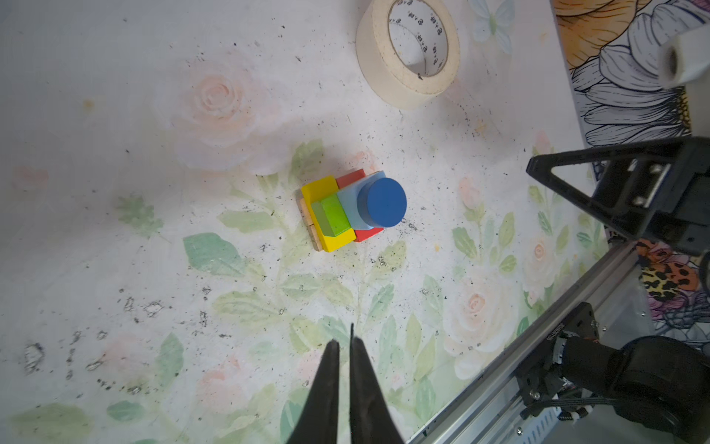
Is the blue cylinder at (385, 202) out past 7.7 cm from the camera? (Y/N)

Y.

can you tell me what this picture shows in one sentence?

a top-down view of a small pile of colorful toy blocks on a floral-patterned surface, with a roll of tape nearby and black gripper parts at the edges.

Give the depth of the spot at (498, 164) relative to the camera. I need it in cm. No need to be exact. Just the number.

36

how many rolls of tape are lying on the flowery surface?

there's one roll of tape on it.

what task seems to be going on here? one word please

stacking

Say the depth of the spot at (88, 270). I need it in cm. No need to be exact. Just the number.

18

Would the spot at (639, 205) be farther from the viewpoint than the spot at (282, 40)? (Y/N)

N.

